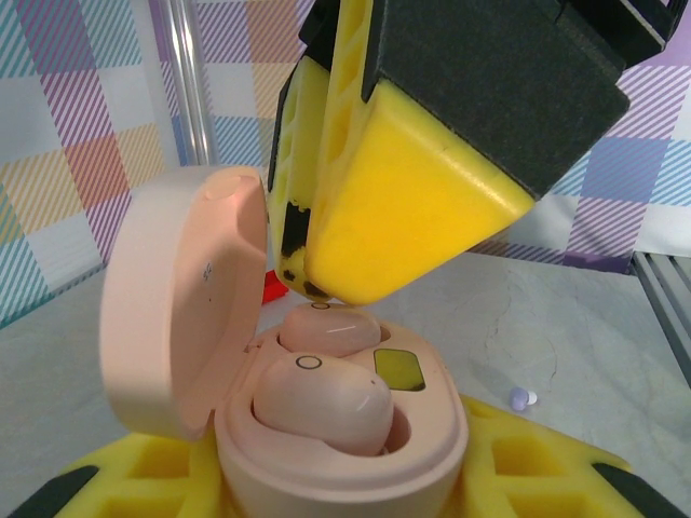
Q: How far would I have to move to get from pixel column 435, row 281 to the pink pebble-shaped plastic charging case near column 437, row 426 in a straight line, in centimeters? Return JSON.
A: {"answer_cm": 51.4}
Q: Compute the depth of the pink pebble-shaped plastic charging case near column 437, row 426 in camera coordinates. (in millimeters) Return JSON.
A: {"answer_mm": 59}
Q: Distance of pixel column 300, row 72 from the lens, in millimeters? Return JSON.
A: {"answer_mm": 115}
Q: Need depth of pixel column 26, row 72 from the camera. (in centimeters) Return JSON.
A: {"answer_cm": 49.8}
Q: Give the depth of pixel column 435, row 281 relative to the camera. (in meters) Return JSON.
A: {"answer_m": 0.560}
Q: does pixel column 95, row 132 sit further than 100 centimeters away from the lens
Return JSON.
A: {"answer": false}
